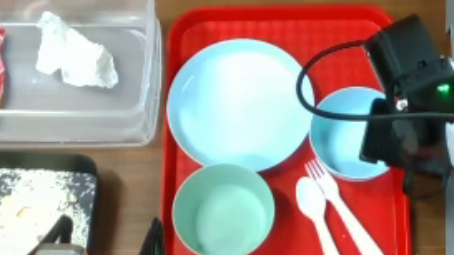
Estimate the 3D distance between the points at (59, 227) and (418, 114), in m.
0.367
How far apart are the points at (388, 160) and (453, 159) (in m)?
0.178
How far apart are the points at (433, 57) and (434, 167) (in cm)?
15.3
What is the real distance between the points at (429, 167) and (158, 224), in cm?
28.7
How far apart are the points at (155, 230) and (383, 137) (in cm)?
25.5
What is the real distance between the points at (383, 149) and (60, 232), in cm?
33.8
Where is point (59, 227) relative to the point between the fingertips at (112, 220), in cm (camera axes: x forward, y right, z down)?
-0.7, -5.0, 0.6
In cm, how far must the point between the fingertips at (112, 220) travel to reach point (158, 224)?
5.1
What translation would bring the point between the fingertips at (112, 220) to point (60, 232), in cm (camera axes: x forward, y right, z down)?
-0.3, -5.0, 1.1
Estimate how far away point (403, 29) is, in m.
0.680
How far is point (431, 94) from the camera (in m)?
0.625
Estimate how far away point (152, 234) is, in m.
0.722
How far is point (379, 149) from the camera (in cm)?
79.8
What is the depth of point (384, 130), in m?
0.800
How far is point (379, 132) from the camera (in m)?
0.799
